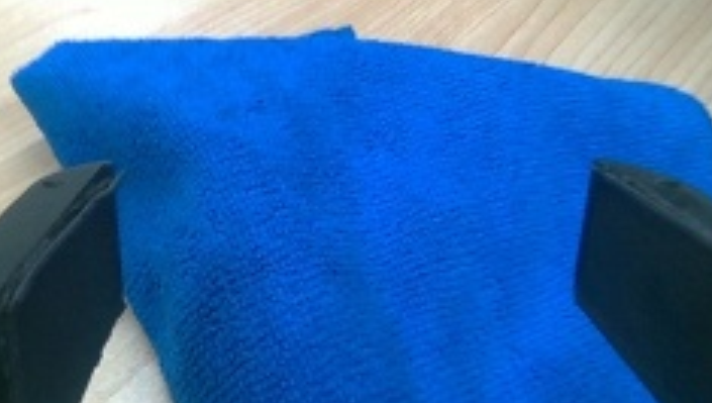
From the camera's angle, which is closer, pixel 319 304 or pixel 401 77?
pixel 319 304

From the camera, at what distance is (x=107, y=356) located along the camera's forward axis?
0.15 m

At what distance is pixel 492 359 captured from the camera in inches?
6.20

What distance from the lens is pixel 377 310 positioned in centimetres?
14.7

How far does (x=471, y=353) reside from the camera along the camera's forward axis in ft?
0.51

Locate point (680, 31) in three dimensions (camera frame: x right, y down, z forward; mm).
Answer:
(119, -63, 254)

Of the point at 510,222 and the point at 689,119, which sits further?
the point at 689,119

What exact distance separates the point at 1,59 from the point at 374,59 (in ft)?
0.38

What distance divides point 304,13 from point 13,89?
0.10 m

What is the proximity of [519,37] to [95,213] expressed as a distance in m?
0.19

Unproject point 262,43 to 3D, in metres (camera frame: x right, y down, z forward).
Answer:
(-0.028, -0.047, 0.191)

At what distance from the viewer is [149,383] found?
14.9 cm

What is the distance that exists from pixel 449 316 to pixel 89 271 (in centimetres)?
9.5

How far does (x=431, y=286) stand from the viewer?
0.16 metres

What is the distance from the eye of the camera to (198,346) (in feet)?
0.45

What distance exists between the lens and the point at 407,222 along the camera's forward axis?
16.5 centimetres

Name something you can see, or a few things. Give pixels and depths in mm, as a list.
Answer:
- blue cloth (395, 268): 156 mm

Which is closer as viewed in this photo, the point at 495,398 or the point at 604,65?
the point at 495,398
